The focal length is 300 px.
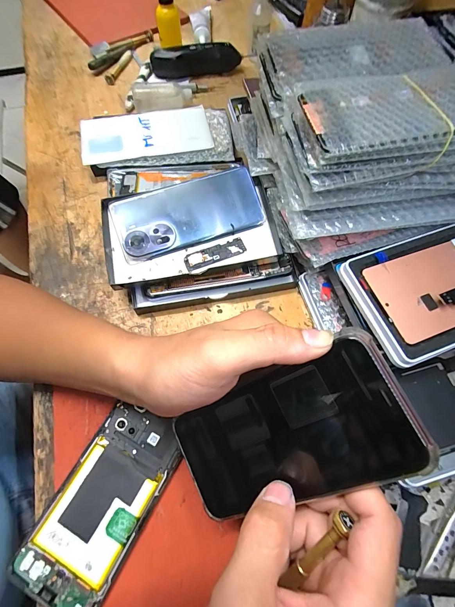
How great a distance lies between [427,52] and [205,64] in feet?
1.060

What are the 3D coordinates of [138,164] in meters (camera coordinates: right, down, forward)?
(-0.112, -0.175, 0.374)

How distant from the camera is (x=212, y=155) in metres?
0.382

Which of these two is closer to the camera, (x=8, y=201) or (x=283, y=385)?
(x=283, y=385)

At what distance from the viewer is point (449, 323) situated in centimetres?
24.2

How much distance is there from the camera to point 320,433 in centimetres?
16.9

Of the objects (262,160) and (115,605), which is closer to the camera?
(115,605)

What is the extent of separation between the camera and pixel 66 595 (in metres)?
0.211

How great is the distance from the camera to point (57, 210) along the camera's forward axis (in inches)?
14.50

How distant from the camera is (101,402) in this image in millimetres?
272

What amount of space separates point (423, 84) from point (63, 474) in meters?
0.439

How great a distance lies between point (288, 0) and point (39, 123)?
476 mm

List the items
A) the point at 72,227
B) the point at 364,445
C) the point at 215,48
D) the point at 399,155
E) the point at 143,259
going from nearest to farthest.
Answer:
the point at 364,445, the point at 399,155, the point at 143,259, the point at 72,227, the point at 215,48

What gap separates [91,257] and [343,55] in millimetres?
322

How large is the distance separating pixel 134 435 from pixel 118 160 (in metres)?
0.318

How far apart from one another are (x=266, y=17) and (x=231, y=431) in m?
0.578

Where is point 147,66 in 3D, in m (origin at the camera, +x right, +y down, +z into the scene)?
(-0.124, -0.367, 0.461)

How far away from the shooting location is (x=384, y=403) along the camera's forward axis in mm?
150

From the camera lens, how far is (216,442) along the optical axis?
0.204 m

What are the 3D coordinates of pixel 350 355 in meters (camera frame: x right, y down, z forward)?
(0.065, 0.028, 0.159)

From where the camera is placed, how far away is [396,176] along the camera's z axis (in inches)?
10.01

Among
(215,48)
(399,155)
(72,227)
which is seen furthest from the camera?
(215,48)
